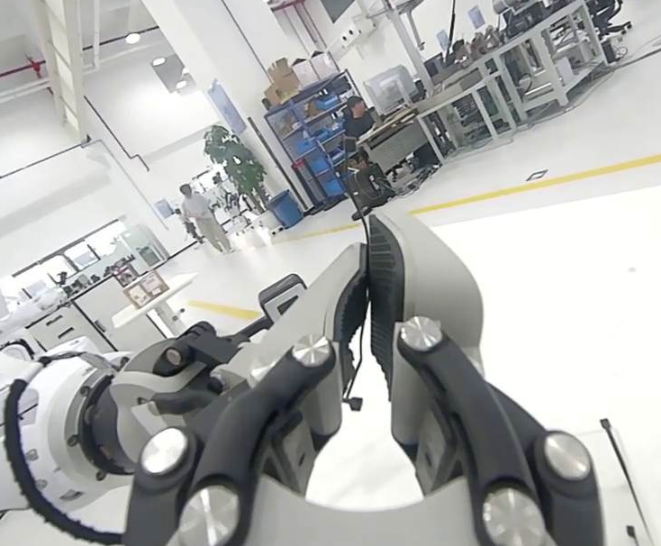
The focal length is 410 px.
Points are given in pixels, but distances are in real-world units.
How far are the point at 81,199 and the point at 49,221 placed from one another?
0.518 metres

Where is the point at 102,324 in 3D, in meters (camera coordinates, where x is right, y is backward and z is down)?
(-1.810, -3.468, 0.392)

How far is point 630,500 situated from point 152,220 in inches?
283.76

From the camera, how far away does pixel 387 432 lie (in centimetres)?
38.9

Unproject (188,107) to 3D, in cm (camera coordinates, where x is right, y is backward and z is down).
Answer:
(-227.3, -653.1, -271.8)

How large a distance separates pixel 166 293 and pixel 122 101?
510.5cm

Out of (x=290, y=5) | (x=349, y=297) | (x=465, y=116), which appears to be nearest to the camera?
(x=349, y=297)

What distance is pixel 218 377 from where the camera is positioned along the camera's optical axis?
186 mm

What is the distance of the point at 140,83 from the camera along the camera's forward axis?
6399 mm

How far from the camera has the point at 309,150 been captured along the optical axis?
4792mm

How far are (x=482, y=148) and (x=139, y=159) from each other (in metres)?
5.329

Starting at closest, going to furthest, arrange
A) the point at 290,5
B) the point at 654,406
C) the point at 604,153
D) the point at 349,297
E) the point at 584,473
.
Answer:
1. the point at 584,473
2. the point at 349,297
3. the point at 654,406
4. the point at 604,153
5. the point at 290,5

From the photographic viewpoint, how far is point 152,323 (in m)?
3.723

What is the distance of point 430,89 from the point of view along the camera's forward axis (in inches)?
160.34

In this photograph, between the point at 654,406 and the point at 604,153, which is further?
the point at 604,153

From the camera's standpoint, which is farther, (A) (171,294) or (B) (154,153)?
(B) (154,153)

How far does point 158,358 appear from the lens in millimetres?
207

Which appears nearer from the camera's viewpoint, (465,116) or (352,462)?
(352,462)

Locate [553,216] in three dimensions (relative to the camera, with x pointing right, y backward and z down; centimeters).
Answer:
(31.9, -53.6, -8.1)

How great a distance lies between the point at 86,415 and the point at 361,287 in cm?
21.9

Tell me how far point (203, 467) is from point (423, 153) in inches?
183.06

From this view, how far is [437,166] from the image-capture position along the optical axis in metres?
4.234

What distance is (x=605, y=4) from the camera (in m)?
3.870
